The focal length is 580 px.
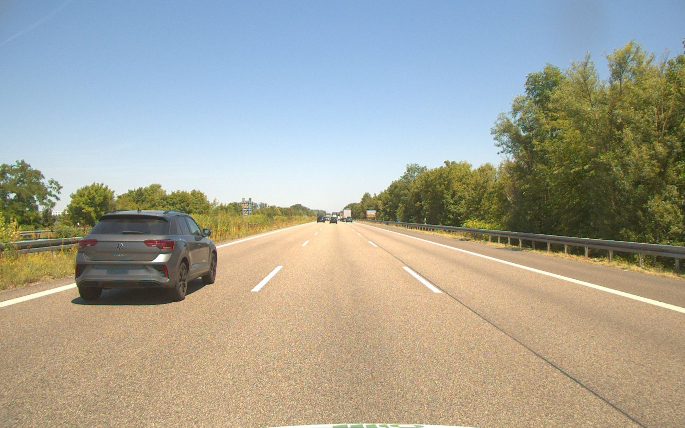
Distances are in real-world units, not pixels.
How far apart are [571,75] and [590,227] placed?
8.66 meters

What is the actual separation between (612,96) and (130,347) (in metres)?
22.9

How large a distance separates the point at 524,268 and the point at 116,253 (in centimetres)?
1338

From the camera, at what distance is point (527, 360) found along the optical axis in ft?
20.6

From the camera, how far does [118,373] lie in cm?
558

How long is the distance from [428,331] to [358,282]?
230 inches

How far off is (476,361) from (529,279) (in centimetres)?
901

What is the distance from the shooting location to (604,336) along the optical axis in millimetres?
7671

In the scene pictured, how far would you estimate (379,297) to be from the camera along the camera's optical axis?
1113cm

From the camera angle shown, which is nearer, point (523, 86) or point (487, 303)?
point (487, 303)

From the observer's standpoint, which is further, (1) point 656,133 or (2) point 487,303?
(1) point 656,133

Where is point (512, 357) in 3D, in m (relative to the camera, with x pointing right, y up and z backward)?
(1.83, -1.56, -6.43)

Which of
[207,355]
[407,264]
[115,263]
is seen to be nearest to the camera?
[207,355]

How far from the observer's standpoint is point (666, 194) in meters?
24.7

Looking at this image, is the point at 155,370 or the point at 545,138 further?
the point at 545,138

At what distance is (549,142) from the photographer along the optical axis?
34208 millimetres

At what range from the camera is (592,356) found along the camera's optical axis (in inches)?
256

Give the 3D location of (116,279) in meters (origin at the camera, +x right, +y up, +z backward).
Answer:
(-3.05, -0.86, -7.57)

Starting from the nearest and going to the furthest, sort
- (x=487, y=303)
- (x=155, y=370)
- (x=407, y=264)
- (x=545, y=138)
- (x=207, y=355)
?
(x=155, y=370) → (x=207, y=355) → (x=487, y=303) → (x=407, y=264) → (x=545, y=138)

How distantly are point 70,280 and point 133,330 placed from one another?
1.01 m

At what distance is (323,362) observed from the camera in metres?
6.13

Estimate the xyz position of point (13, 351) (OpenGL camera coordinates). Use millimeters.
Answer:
(-3877, -1550, -6664)

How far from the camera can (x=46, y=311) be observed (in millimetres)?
7617
